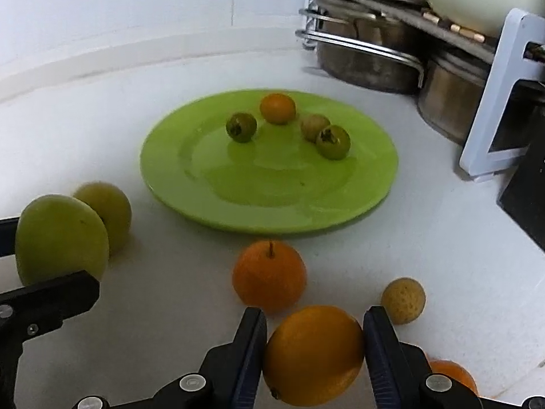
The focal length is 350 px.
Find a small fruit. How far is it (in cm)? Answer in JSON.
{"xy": [402, 298], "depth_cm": 18.8}
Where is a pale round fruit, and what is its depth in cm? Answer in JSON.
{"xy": [59, 239], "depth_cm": 11.5}
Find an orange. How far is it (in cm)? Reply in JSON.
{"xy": [314, 356], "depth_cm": 10.2}
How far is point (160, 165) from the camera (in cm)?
26.2
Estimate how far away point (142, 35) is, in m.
0.45
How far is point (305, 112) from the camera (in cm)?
35.7
